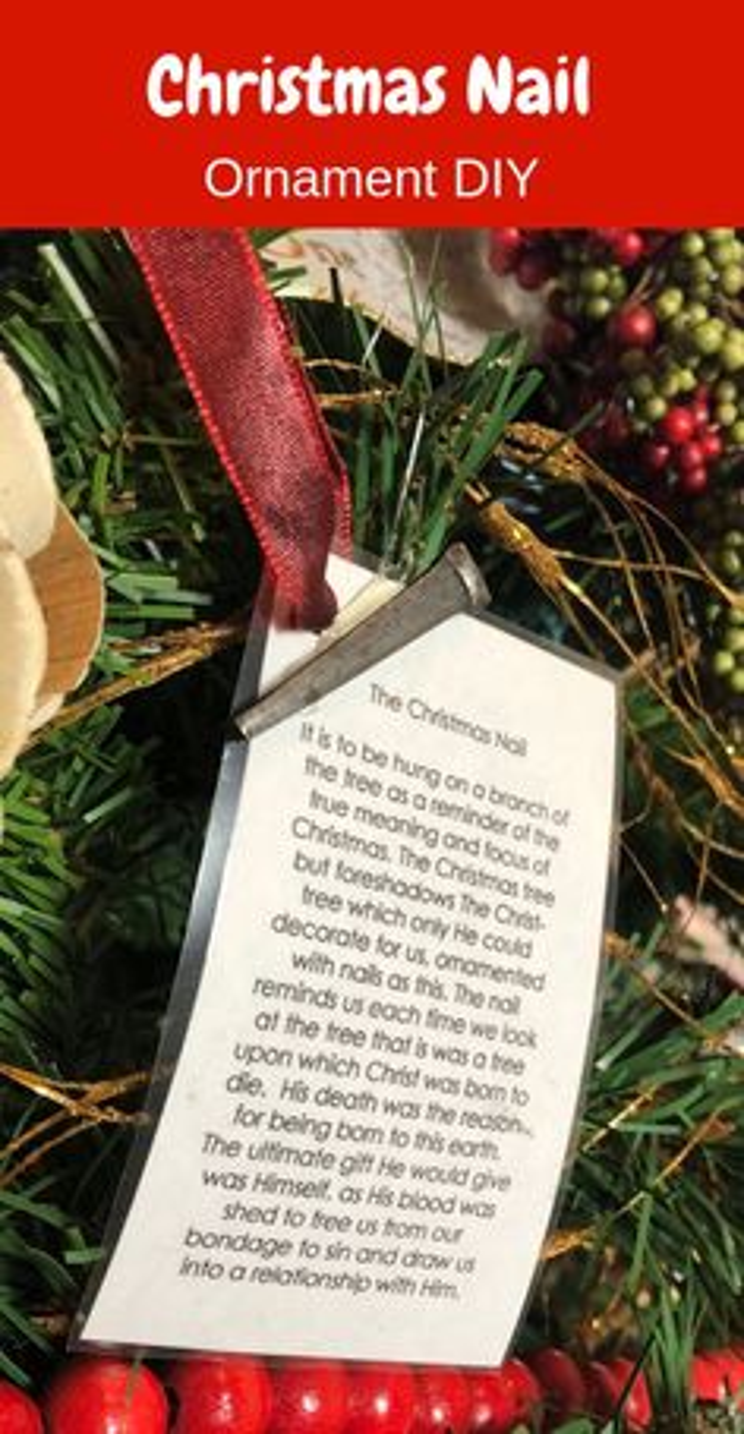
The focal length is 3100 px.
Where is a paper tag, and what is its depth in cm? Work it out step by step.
Position in the image: (386, 1016)
Edge pixels: (279, 1350), (499, 625)
Apparent size = sqrt((499 - 279)^2 + (1350 - 625)^2) = 758 px
True size: about 10.2 cm
Depth = focal length * true size / apparent size = 3100 * 10.2 / 758 = 41.7 cm
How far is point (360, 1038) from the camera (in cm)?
41.2
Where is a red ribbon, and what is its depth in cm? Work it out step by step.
Position in the image: (253, 404)
Edge pixels: (184, 231), (332, 616)
Apparent size = sqrt((332 - 184)^2 + (616 - 231)^2) = 412 px
True size: about 5.5 cm
Depth = focal length * true size / apparent size = 3100 * 5.5 / 412 = 41.4 cm
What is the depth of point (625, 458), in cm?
50.8
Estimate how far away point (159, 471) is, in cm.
42.4
